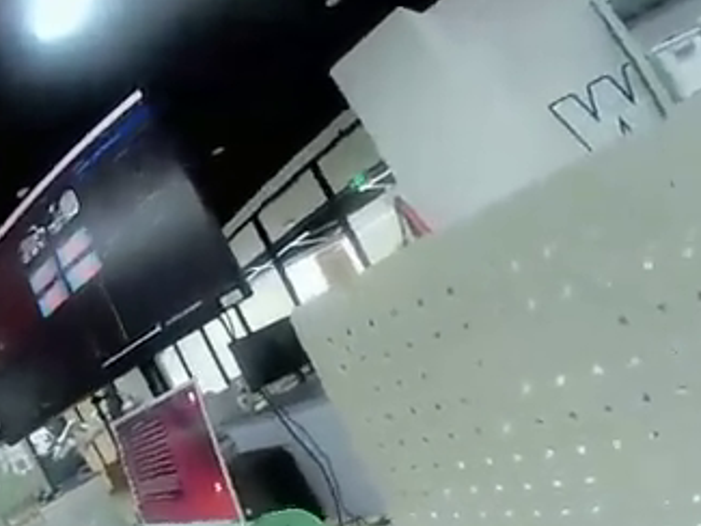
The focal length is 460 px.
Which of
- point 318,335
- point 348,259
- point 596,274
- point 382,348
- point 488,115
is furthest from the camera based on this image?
point 348,259

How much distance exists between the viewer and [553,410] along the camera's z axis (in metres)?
0.270

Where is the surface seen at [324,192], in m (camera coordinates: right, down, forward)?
(-0.238, -0.687, 4.427)

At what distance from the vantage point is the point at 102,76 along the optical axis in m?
2.094

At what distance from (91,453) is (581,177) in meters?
5.178

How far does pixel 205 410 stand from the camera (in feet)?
2.069

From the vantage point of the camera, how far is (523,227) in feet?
0.853

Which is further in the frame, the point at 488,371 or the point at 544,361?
the point at 488,371

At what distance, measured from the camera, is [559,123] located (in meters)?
2.423

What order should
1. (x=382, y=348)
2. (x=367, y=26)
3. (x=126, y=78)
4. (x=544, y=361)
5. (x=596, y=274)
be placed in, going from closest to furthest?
(x=596, y=274), (x=544, y=361), (x=382, y=348), (x=126, y=78), (x=367, y=26)

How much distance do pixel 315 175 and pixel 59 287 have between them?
390.5cm

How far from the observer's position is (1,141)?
1.965 metres

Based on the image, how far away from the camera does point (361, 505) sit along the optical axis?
2410mm

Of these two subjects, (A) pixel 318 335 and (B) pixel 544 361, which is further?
(A) pixel 318 335

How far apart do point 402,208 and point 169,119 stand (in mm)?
2343

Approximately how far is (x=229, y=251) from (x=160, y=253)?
10.3cm

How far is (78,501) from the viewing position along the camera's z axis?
129.63 inches

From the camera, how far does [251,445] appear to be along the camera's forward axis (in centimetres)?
277.4

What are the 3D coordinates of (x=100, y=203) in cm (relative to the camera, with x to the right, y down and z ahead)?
(-36.2, -10.4, 60.4)

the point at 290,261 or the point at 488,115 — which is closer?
the point at 488,115

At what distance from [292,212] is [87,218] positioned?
4231mm

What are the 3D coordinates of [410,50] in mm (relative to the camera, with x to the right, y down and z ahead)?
(425, -1412, 2767)

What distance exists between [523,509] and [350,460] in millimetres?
2305
